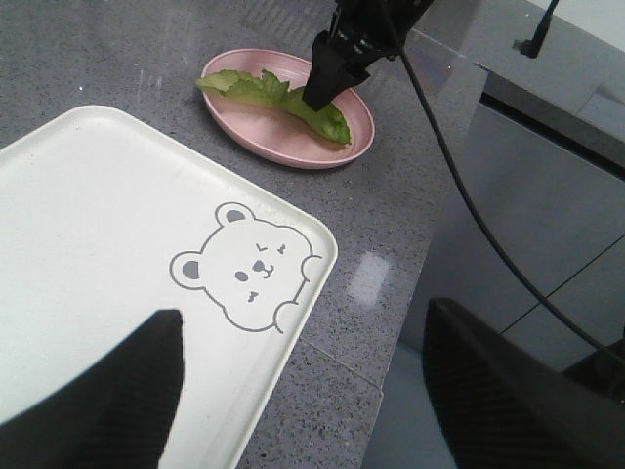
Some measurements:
Figure out whether the tray seen at (124, 225) lies left or right of the hand. Reply in plain English.
Answer: Easy: left.
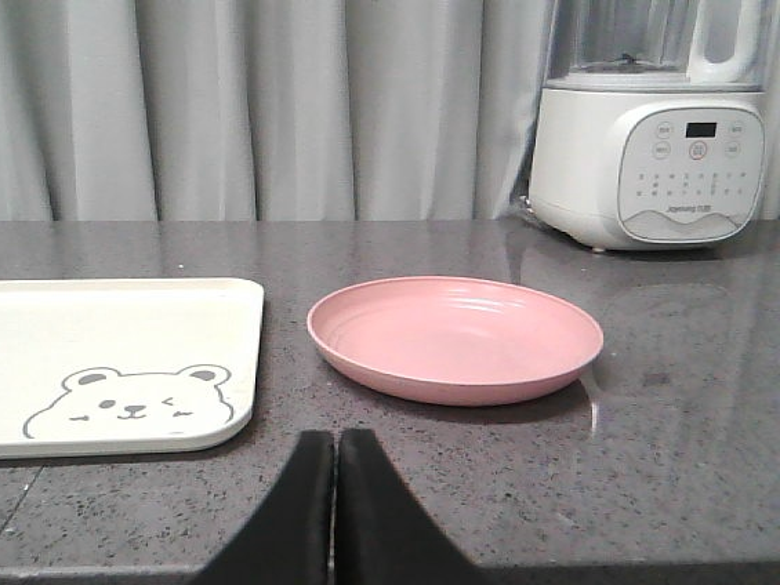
Figure out whether the tray seen at (21, 369) lies left or right of the hand. Reply in plain English.
Answer: Easy: left.
